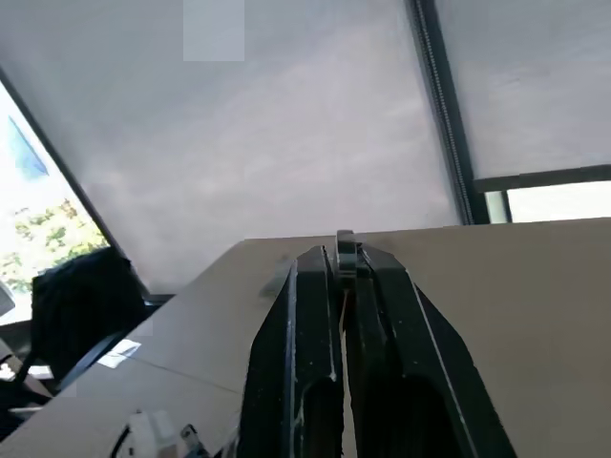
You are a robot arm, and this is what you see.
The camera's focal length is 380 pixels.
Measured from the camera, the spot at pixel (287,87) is 0.834 m away.
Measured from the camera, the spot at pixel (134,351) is 0.712 m away.
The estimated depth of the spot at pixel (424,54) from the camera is 0.670 m.
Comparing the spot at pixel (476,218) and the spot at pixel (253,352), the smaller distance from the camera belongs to the spot at pixel (253,352).
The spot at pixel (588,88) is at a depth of 0.568 m.
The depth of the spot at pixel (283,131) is 0.902 m.
